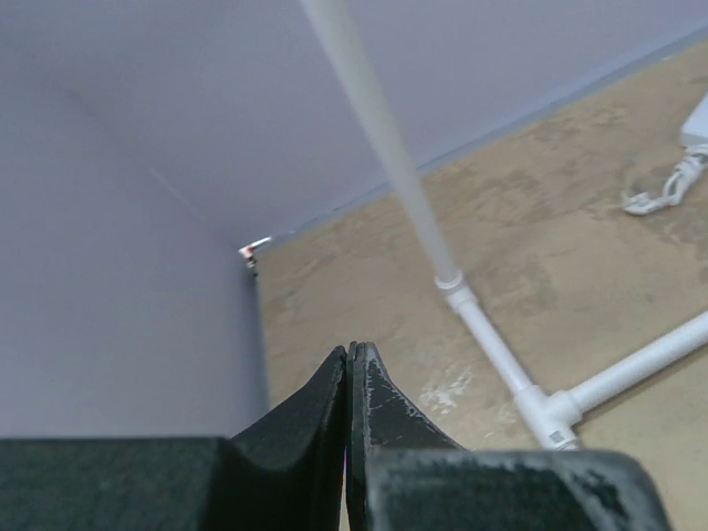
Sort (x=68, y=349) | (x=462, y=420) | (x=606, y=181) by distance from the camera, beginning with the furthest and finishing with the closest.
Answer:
(x=606, y=181), (x=462, y=420), (x=68, y=349)

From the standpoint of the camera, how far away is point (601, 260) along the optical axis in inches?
21.49

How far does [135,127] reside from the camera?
2.102 ft

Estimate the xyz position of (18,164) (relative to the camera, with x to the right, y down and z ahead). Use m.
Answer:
(-0.318, -0.096, 0.467)

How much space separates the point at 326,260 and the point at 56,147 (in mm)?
368

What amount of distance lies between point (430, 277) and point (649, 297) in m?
0.260

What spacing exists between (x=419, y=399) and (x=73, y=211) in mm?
426

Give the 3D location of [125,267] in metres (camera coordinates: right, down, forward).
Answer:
(-0.255, 0.002, 0.545)

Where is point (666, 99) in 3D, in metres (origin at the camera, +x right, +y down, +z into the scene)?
(0.430, -0.229, 0.625)

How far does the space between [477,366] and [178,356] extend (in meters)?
0.346

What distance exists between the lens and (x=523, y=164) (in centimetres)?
67.1

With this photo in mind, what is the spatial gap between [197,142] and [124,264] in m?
0.218

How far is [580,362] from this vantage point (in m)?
0.496

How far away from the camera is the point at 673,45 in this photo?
0.666 m

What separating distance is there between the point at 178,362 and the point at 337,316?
21.6 cm

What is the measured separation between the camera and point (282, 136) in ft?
2.269

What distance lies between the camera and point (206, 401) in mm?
569

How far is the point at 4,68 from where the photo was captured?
0.508 metres

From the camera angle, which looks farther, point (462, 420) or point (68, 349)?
point (462, 420)

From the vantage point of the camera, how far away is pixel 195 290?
653 millimetres

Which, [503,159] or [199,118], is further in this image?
[503,159]

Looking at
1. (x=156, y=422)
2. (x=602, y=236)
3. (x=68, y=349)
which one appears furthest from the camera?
(x=602, y=236)

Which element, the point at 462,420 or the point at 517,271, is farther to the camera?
the point at 517,271
